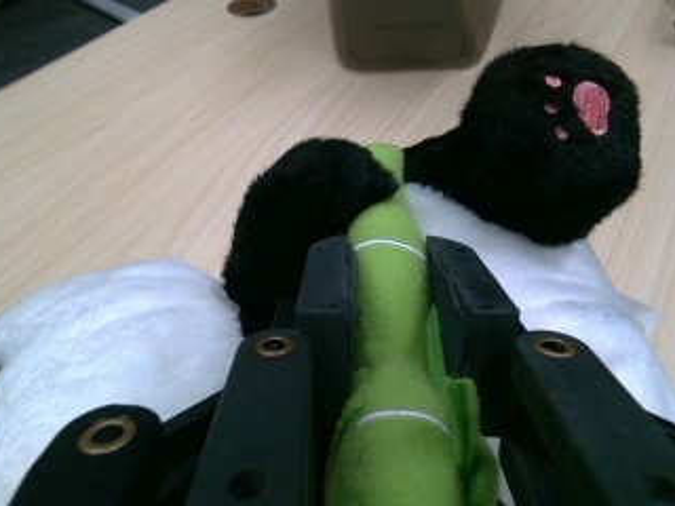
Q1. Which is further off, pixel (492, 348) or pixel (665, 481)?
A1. pixel (492, 348)

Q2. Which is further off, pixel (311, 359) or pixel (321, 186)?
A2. pixel (321, 186)

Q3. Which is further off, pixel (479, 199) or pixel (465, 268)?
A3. pixel (479, 199)

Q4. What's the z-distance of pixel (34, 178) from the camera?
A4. 12.6 in

